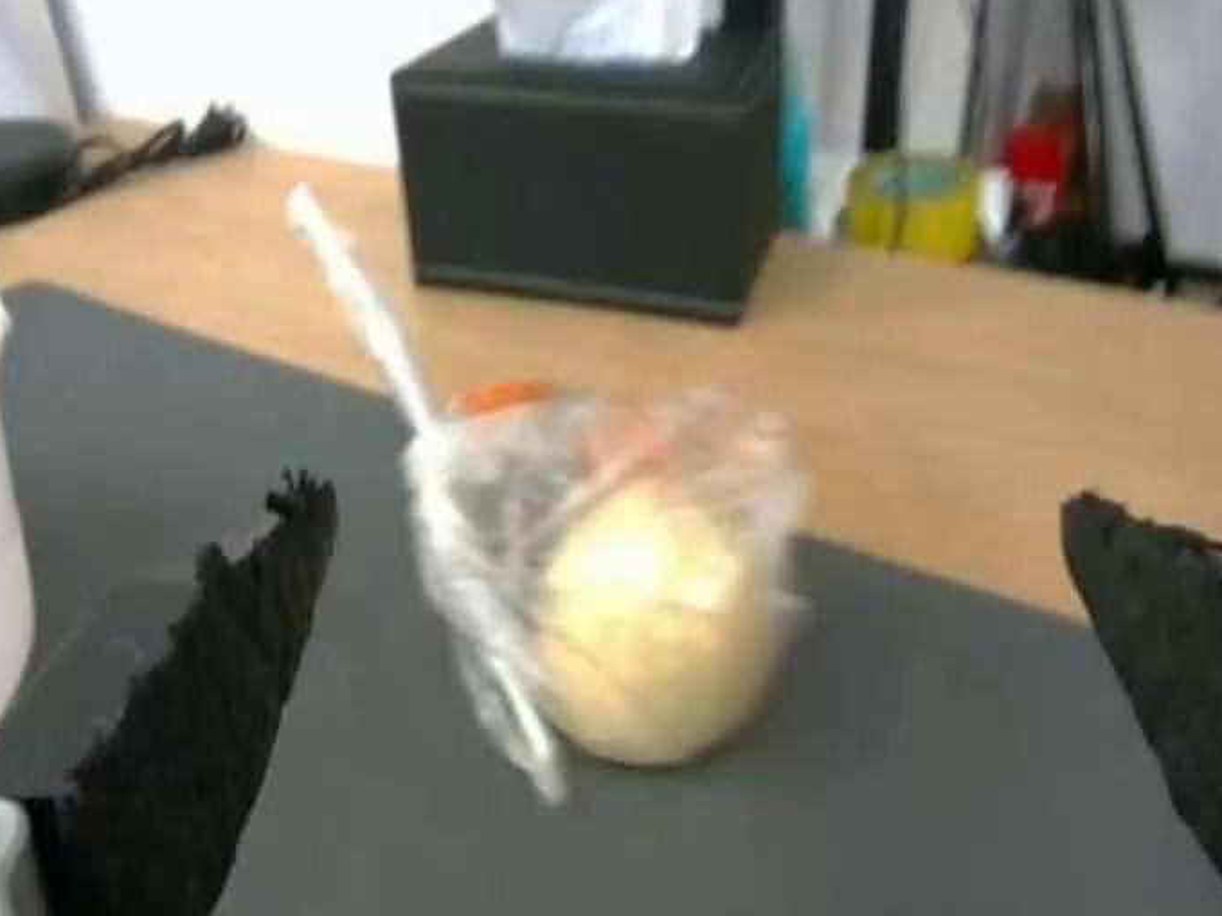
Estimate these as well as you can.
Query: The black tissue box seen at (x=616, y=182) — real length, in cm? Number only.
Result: 21.6
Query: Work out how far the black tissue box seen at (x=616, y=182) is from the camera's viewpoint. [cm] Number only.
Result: 47.4
